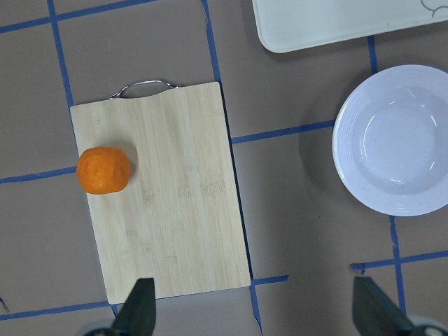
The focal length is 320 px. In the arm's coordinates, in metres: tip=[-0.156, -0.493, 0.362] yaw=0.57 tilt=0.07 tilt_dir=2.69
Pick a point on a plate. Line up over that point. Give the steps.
Plate: at (390, 131)
Going straight down, the gripper lands at: (243, 192)
Error right in the picture ≈ 0.229 m
Error up in the picture ≈ 0.092 m
Picture right, in the arm's axes = (cos(yaw), sin(yaw)) = (cos(0.57), sin(0.57)) = (0.842, 0.540)
Picture up, in the arm's axes = (-sin(yaw), cos(yaw)) = (-0.540, 0.842)
Move = error right · picture right + error up · picture up = 0.229 · (0.842, 0.540) + 0.092 · (-0.540, 0.842) = (0.143, 0.201) m
Target = tip + move = (-0.156, -0.493) + (0.143, 0.201) = (-0.013, -0.292) m
Length of the move = √(0.143² + 0.201²) = 0.247 m
Lined up before moving (within 0.02 m)? 0.247 ≥ 0.02, so no
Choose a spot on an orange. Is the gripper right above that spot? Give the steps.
Orange: at (103, 171)
Going straight down, the gripper lands at: (243, 192)
Error right in the picture ≈ -0.194 m
Error up in the picture ≈ 0.042 m
Picture right, in the arm's axes = (cos(yaw), sin(yaw)) = (cos(0.57), sin(0.57)) = (0.842, 0.540)
Picture up, in the arm's axes = (-sin(yaw), cos(yaw)) = (-0.540, 0.842)
Move = error right · picture right + error up · picture up = -0.194 · (0.842, 0.540) + 0.042 · (-0.540, 0.842) = (-0.186, -0.069) m
Target = tip + move = (-0.156, -0.493) + (-0.186, -0.069) = (-0.342, -0.562) m
Length of the move = √((-0.186)² + (-0.069)²) = 0.198 m
Lined up (within 0.02 m)? 0.198 ≥ 0.02, so no
